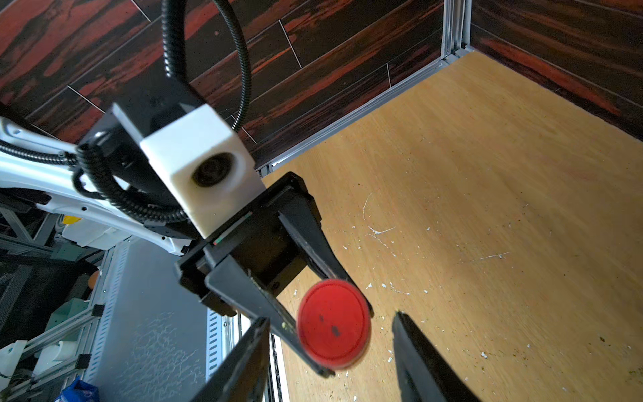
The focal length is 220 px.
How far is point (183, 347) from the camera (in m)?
0.518
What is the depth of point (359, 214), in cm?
49.7
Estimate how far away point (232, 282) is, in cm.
13.1
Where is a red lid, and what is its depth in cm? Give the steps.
Position in the image: (333, 319)
Endpoints: (297, 324), (370, 324)
Size in pixels = 370 - 297 = 73 px
True size ≈ 3.3 cm
Depth = focal length * true size / size in pixels = 220 * 3.3 / 73 = 9.9 cm
